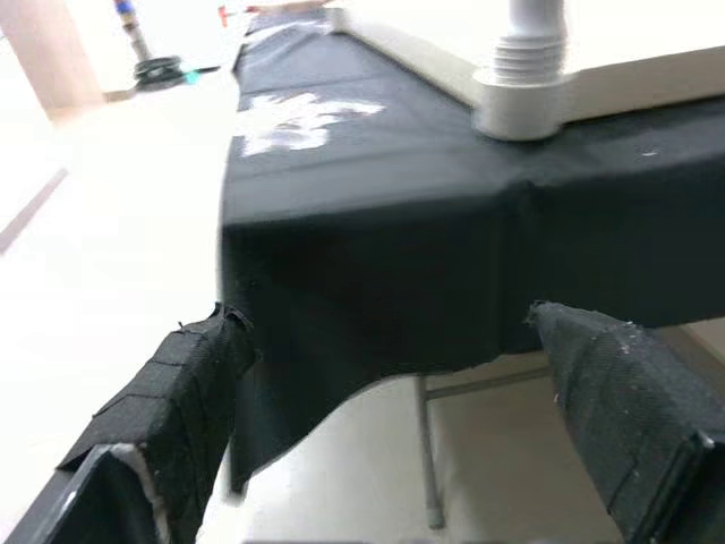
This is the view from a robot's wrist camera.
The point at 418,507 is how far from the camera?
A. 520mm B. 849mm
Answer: B. 849mm
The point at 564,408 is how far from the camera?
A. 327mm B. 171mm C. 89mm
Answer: C. 89mm
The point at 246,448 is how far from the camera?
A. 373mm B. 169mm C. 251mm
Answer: C. 251mm
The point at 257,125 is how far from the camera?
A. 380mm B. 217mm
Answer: A. 380mm
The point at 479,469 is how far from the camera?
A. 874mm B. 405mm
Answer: A. 874mm
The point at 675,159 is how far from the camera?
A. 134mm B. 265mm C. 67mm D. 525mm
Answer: B. 265mm
